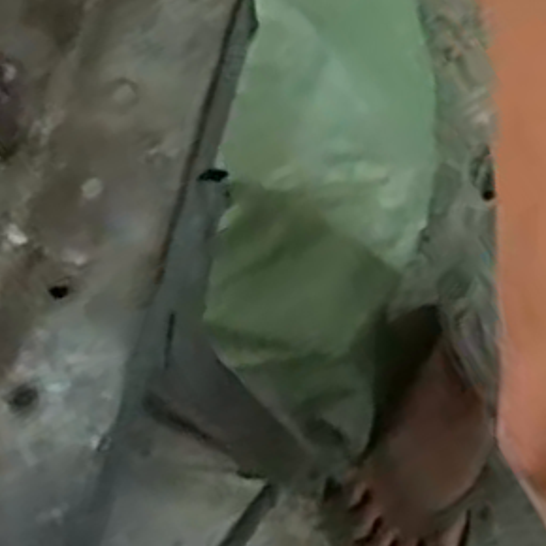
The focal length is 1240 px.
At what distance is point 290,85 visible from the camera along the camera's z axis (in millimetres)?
1079

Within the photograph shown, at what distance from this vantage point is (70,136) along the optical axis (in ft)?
1.89

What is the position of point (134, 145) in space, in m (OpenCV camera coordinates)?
(-0.064, -0.059, 0.570)

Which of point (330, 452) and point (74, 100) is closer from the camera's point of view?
point (74, 100)

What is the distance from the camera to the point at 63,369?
531 millimetres

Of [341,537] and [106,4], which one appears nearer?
[106,4]

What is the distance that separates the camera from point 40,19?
1.982ft

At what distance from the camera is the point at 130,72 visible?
59.3 cm

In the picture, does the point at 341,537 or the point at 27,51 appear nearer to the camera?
the point at 27,51

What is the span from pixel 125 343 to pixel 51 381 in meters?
0.04

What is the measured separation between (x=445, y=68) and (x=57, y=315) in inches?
35.41

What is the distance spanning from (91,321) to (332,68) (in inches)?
24.04

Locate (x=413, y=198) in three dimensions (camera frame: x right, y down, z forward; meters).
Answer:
(0.127, -0.068, 1.128)

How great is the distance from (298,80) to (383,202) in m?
0.13

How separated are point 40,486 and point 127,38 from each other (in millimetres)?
219

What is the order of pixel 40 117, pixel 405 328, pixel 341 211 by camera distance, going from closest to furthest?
pixel 40 117, pixel 341 211, pixel 405 328

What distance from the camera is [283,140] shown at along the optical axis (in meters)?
1.07

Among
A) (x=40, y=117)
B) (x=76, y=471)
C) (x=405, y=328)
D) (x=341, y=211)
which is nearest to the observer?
(x=76, y=471)

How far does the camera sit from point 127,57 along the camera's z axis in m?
0.59

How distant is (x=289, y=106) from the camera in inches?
42.42

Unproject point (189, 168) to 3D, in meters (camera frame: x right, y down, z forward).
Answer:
(-0.038, -0.048, 0.567)

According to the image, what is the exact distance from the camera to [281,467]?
3.744 ft

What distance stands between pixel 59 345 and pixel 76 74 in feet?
0.45
